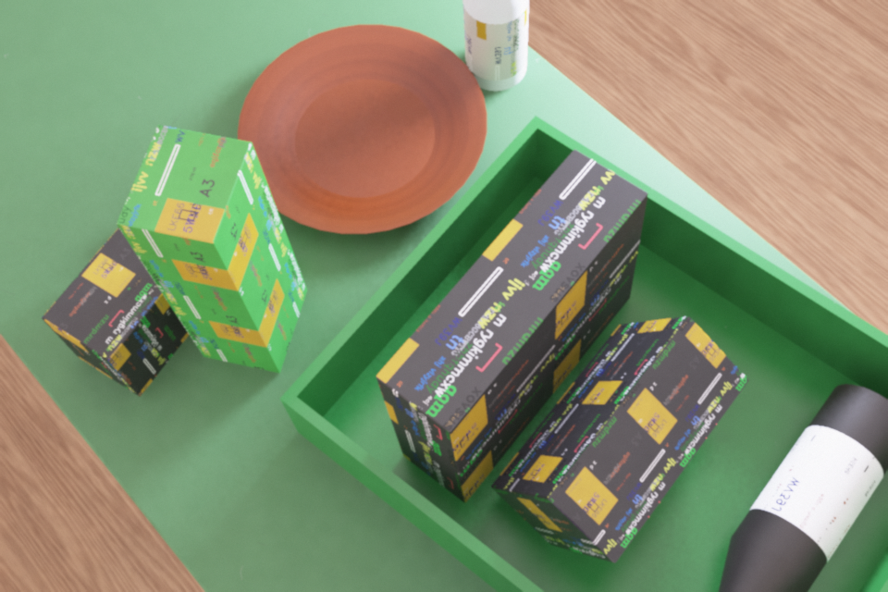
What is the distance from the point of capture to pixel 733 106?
177.0 cm

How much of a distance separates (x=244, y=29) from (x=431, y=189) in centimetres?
25.5

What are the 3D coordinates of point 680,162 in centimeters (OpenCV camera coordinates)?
(37.8, -21.4, 173.0)

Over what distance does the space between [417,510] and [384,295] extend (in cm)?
16.0

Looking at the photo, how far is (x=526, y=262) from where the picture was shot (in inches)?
27.70

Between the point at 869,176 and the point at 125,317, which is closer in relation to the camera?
the point at 125,317

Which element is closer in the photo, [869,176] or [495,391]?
[495,391]

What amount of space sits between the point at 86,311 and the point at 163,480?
14.0cm

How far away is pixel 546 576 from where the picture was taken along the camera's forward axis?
0.771 m

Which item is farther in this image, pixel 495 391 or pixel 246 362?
pixel 246 362

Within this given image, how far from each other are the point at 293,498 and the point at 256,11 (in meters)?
0.467

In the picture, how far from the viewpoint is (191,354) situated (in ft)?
2.827

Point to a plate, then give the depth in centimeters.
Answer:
(364,128), 94.2 centimeters

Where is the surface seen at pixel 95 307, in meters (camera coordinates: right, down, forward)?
(-0.257, 0.009, 0.798)

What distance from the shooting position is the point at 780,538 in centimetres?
71.5

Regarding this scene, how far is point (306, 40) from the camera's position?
3.154ft

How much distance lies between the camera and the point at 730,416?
0.815m

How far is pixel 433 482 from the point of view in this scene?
804 millimetres
